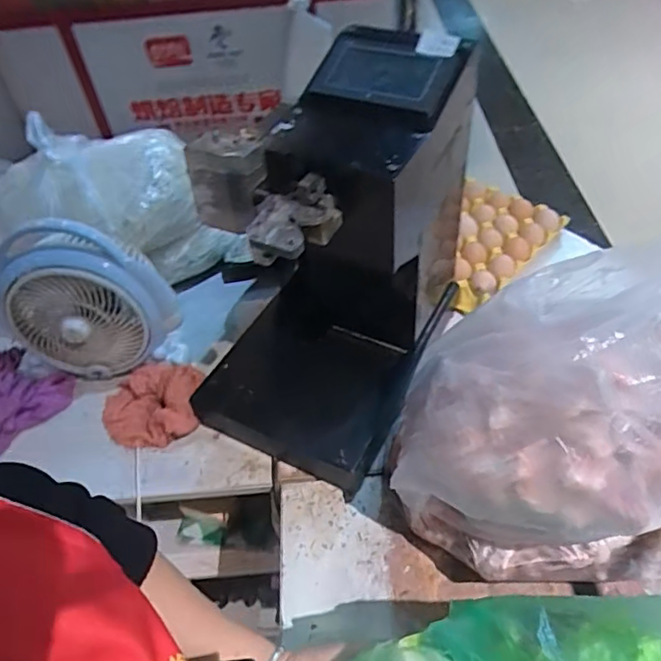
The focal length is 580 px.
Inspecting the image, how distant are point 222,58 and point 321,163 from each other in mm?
2125

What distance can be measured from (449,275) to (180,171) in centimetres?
45.5

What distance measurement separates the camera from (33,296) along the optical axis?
762mm

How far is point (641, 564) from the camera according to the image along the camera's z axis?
565mm

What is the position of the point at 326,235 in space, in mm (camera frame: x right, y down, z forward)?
(-3, -90, 545)

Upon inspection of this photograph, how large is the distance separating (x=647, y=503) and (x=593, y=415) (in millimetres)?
83

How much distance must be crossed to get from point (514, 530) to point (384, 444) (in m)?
0.248

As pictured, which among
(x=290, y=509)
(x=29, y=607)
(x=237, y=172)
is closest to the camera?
(x=29, y=607)

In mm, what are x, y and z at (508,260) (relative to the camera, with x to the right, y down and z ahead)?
(285, -111, 919)

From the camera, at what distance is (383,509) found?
718 millimetres

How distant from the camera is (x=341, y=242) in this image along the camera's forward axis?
62.4cm

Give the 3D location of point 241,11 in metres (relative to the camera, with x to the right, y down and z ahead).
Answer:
(-0.330, -1.188, 2.147)

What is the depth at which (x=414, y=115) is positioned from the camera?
561mm

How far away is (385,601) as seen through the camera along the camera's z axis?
642 mm

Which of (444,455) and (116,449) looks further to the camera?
(116,449)

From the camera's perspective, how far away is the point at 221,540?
1064 mm

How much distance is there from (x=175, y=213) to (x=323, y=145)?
1.421 ft

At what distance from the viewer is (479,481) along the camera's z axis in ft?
1.703

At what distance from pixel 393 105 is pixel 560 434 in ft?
1.165

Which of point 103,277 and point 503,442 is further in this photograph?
point 103,277

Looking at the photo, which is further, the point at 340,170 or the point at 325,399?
the point at 325,399

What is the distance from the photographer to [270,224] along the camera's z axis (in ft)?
1.739

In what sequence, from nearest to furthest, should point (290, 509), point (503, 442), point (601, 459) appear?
point (601, 459), point (503, 442), point (290, 509)
